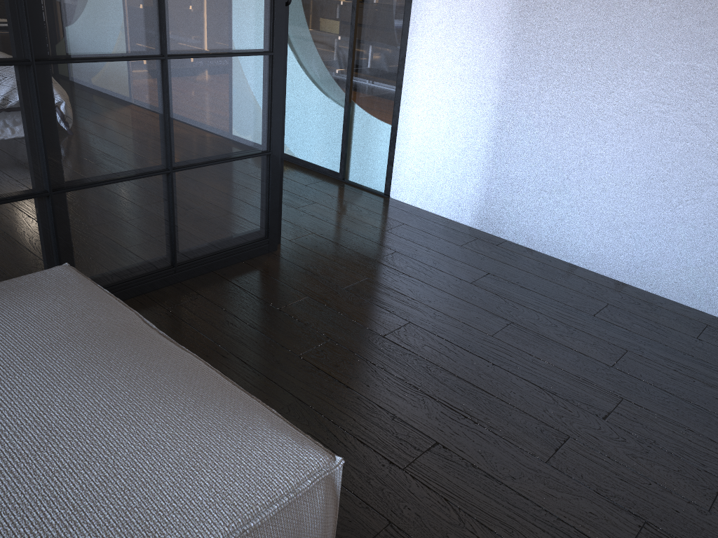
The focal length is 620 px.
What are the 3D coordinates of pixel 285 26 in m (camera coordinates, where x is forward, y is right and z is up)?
(2.36, -0.28, 0.94)

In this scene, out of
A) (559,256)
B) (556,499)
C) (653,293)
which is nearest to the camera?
(556,499)

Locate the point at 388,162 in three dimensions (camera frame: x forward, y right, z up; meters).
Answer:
(3.41, 0.16, 0.61)

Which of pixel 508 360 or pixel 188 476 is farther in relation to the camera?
pixel 508 360

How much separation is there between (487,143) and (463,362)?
133 cm

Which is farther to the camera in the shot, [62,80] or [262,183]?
[262,183]

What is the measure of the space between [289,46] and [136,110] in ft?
6.09

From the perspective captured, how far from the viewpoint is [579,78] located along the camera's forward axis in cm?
259

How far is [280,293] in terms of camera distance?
2.34 meters

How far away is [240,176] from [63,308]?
3.70ft

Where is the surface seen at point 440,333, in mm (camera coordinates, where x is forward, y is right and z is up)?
(2188, 287, -212)

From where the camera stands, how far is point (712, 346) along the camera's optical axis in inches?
89.4

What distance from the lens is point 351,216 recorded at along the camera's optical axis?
314 centimetres

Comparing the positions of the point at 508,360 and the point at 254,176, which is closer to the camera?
the point at 508,360

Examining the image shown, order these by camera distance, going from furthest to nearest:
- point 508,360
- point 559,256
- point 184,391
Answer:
point 559,256 > point 508,360 > point 184,391

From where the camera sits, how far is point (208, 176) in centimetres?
230

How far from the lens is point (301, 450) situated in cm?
109

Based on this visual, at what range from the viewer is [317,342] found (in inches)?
81.3

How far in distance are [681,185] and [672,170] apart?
0.07 m

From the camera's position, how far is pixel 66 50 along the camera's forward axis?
177 cm

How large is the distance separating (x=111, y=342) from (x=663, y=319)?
2.04 meters

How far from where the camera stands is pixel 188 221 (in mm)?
2300

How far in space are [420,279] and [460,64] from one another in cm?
111
